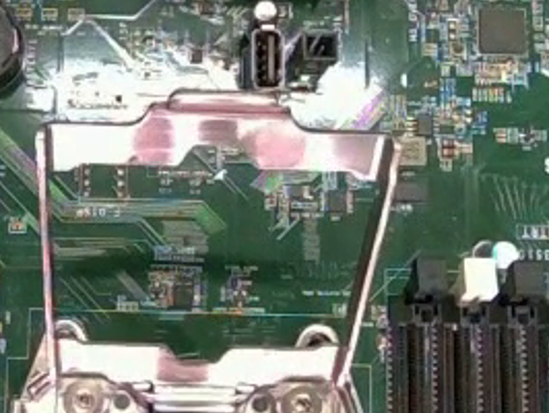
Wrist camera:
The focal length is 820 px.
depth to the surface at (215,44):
19.2 cm
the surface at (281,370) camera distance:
17.5 cm
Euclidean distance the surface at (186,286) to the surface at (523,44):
9.8 cm
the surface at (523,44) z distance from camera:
20.4 cm
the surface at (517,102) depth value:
20.2 cm
